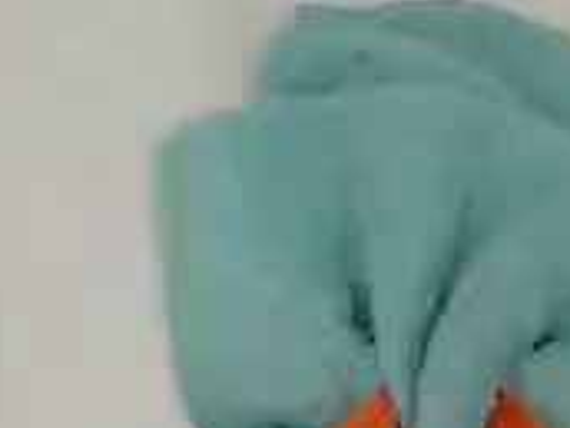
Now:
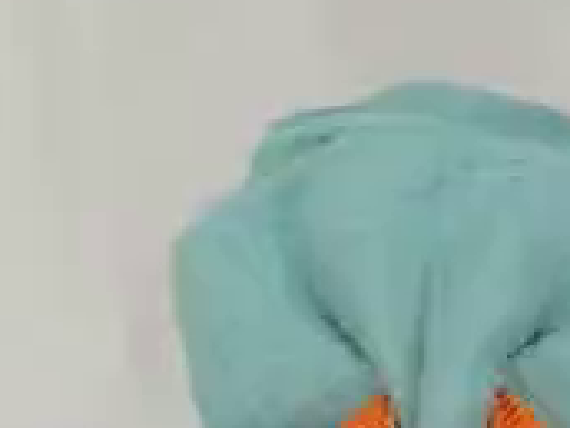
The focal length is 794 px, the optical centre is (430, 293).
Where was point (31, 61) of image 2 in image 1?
out of view
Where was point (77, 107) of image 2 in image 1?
out of view
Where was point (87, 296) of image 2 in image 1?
out of view
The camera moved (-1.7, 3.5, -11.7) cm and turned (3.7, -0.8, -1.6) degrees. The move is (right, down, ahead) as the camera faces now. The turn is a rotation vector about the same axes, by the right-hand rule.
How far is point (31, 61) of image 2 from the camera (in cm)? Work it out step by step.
Match in image 1: out of view, so can't triangulate
Estimated depth ≈ 39.1 cm
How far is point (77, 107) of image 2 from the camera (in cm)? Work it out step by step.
Match in image 1: out of view, so can't triangulate
Estimated depth ≈ 38.0 cm
